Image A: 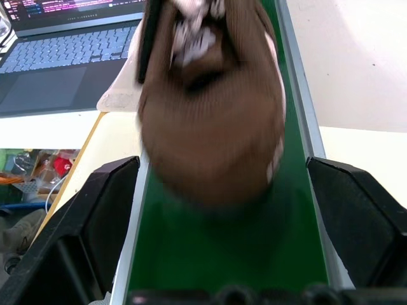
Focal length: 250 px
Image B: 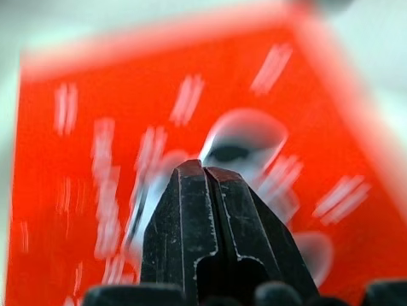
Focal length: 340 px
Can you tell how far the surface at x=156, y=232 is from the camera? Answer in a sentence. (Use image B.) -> The distance from the camera to the surface at x=156, y=232 comes out to 2.9 inches.
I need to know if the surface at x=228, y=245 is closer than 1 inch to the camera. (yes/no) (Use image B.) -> no
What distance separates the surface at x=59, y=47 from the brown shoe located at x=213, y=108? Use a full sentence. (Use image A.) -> The actual distance between the surface at x=59, y=47 and the brown shoe located at x=213, y=108 is close to 20.0 inches.
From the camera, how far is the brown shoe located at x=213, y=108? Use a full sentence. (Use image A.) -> Seen from the camera, the brown shoe located at x=213, y=108 lies at a depth of 3.7 inches.
